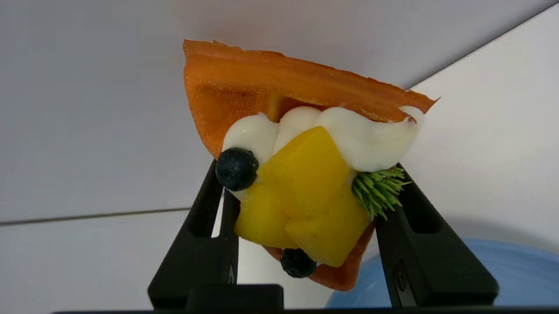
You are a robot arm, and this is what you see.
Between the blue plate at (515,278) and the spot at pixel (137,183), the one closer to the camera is the blue plate at (515,278).
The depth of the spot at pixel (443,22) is 14.3 centimeters.
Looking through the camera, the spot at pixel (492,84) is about 16.4 centimeters away.
